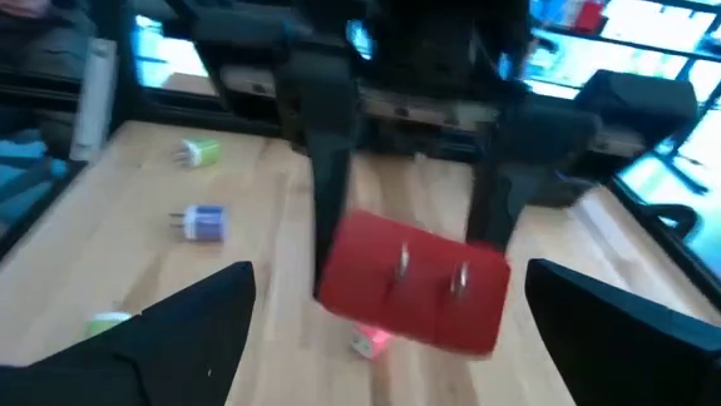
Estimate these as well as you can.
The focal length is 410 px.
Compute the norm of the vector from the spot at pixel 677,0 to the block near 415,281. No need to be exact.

423 cm.

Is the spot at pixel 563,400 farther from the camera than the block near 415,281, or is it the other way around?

The spot at pixel 563,400.

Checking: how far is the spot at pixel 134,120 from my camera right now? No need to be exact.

56 cm.

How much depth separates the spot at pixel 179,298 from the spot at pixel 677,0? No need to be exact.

308 cm.

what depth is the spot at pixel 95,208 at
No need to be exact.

42 cm.

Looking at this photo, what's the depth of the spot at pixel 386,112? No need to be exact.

17 cm.

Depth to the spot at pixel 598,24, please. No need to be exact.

219 cm.

